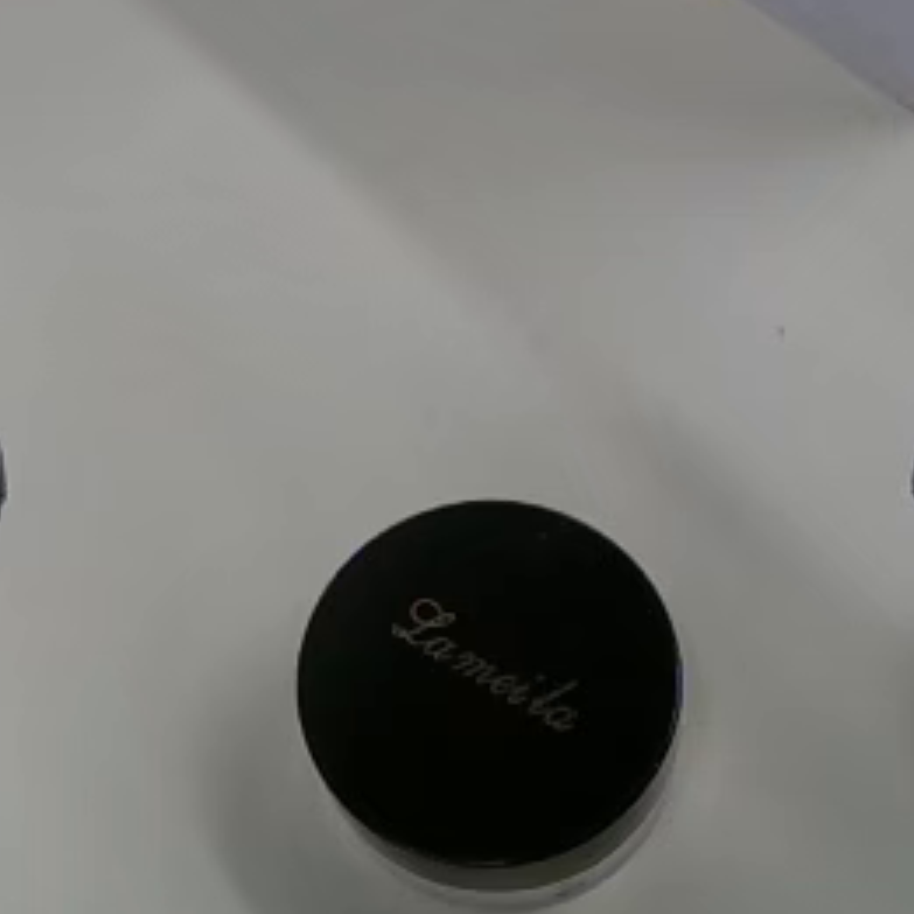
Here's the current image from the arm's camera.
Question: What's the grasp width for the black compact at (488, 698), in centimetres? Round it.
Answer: Approx. 5 cm.

